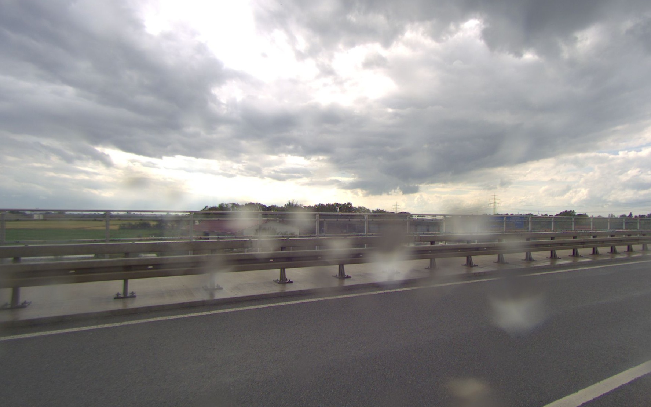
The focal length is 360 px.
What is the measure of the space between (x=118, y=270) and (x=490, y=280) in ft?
22.6

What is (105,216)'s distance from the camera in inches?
333

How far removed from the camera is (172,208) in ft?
29.9

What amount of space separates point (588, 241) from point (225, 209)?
11903 mm

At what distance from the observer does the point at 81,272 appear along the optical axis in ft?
17.4

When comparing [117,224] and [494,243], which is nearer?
[117,224]

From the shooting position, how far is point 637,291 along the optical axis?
21.9ft

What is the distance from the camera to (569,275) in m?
8.21

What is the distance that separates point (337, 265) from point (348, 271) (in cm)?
43

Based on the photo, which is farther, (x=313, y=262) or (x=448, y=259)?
(x=448, y=259)

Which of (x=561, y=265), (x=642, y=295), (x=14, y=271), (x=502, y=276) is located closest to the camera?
(x=14, y=271)

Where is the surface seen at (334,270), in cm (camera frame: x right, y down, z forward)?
(21, 142, 796)

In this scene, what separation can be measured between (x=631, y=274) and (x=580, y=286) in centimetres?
285

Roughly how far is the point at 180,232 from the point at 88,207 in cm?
200

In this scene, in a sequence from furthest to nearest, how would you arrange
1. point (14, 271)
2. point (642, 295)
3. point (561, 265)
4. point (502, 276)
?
point (561, 265), point (502, 276), point (642, 295), point (14, 271)

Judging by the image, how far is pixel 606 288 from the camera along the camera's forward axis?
22.6 feet

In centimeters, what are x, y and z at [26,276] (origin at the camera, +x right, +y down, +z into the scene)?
(-403, 95, 500)

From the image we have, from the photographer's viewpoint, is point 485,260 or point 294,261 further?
point 485,260

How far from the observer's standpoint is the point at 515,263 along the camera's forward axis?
31.6ft

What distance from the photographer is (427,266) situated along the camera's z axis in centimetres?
885

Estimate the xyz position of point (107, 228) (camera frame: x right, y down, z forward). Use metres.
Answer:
(-4.98, 0.56, 8.44)

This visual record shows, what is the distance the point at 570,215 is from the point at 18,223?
21408mm

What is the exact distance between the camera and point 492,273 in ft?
27.4
